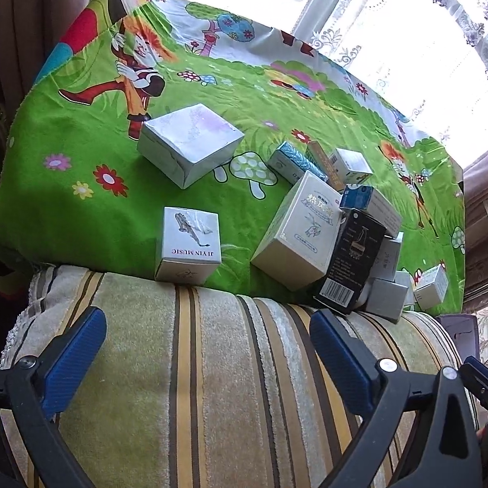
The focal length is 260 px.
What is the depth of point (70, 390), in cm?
7.2
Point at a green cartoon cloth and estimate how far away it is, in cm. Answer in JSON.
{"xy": [78, 148], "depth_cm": 19.5}
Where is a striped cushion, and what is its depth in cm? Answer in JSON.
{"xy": [211, 384], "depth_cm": 11.3}
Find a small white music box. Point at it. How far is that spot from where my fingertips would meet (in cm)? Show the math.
Where the fingertips would meet: at (206, 302), depth ≈ 13.1 cm
Small white music box: at (188, 246), depth ≈ 16.7 cm
Ahead = object depth - fingertip depth = 16.7 - 13.1 = 3.6 cm
Right of the fingertips ≈ -1.2 cm
Down from the fingertips ≈ -2.8 cm
Straight-line distance = √(ahead² + right² + down²) = √(3.6² + (-1.2)² + (-2.8)²) = 4.7 cm
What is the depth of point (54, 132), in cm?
18.4
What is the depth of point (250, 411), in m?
0.103
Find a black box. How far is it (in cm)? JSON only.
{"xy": [350, 264], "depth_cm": 18.6}
